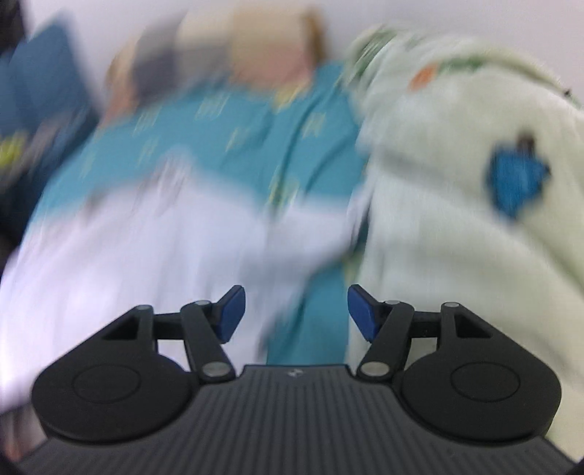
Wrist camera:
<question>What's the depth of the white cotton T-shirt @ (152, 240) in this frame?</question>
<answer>0.297 m</answer>
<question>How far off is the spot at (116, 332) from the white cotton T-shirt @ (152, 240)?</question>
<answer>0.257 m</answer>
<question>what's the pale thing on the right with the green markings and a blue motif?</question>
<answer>it's a piece of patterned fabric, bunched up in folds.</answer>
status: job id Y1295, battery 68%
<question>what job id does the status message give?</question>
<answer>Y1295</answer>
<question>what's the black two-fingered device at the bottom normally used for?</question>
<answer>gripping and picking things up</answer>
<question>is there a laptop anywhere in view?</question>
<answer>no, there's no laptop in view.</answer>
